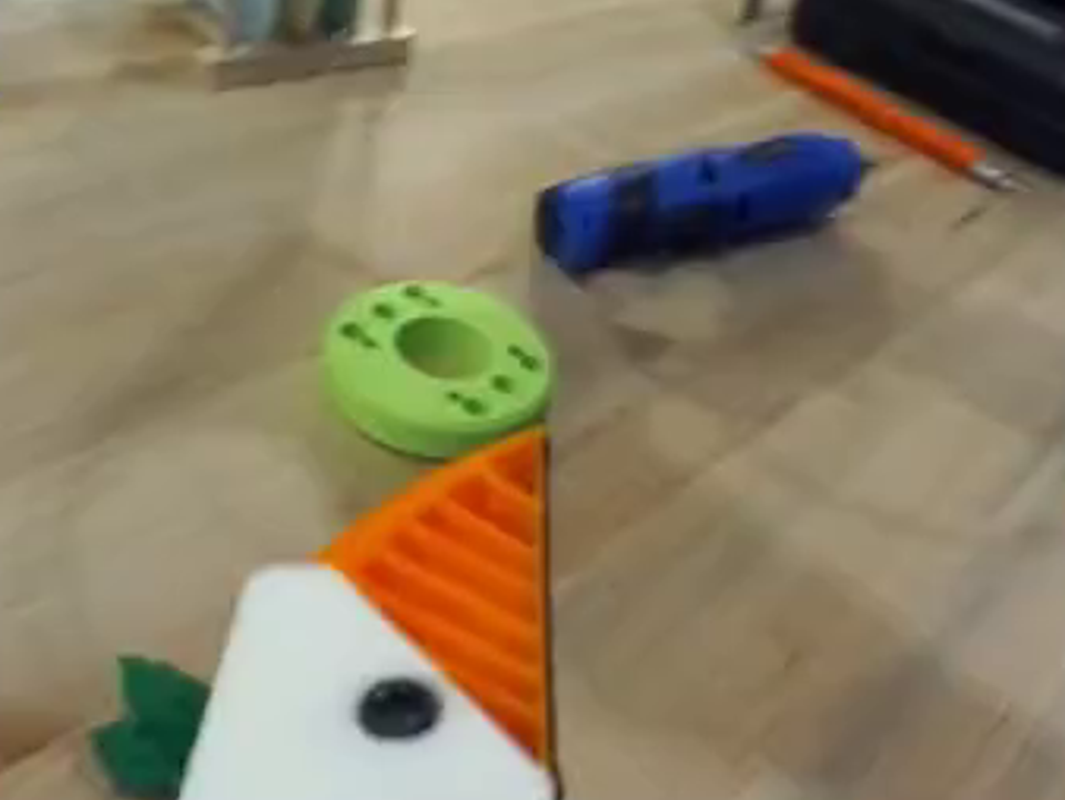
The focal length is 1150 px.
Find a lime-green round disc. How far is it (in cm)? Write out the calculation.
Location: (436, 360)
Opposite edges: (324, 354), (548, 386)
Apparent span = √((548 − 324)² + (386 − 354)²) = 226 px
Physical span ≈ 8.5 cm
Depth = focal length × physical span ÷ apparent span = 1150 × 8.5 ÷ 226 = 43.3 cm
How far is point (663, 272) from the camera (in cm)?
55.9
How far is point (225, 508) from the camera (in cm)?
38.5
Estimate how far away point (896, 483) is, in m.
0.480
